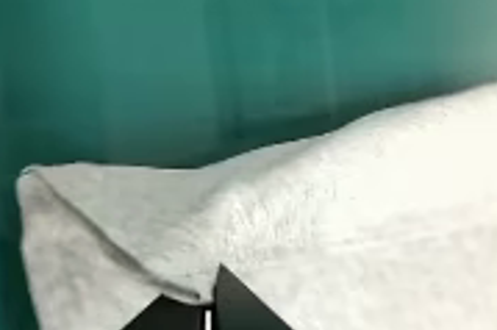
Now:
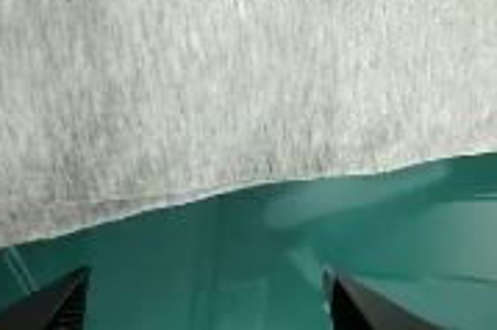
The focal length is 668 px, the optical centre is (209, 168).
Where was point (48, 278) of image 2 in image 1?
out of view
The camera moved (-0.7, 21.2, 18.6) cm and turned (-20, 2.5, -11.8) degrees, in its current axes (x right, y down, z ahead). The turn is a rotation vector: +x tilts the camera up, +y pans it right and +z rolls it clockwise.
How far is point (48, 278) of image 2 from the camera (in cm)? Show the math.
Same point in image 1: out of view, so can't triangulate
Depth by eye ≈ 19.5 cm
